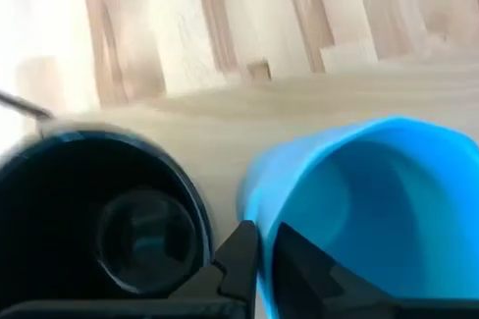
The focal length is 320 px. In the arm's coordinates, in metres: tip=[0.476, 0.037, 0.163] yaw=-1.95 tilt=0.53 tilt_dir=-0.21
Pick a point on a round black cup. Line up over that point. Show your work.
Round black cup: at (85, 229)
Where the gripper would land: (265, 234)
Offset right in the image ≈ -0.111 m
Offset up in the image ≈ 0.004 m
Image right, in the arm's axes = (cos(yaw), sin(yaw)) = (cos(-1.95), sin(-1.95)) = (-0.370, -0.929)
Image up, in the arm's axes = (-sin(yaw), cos(yaw)) = (0.929, -0.370)
Move = offset right · image right + offset up · image up = -0.111 · (-0.370, -0.929) + 0.004 · (0.929, -0.370) = (0.045, 0.102) m
New position = tip + move = (0.476, 0.037) + (0.045, 0.102) = (0.521, 0.139) m
Length of the move = √(0.045² + 0.102²) = 0.111 m
Lined up already (within 0.02 m)? 0.111 ≥ 0.02, so no
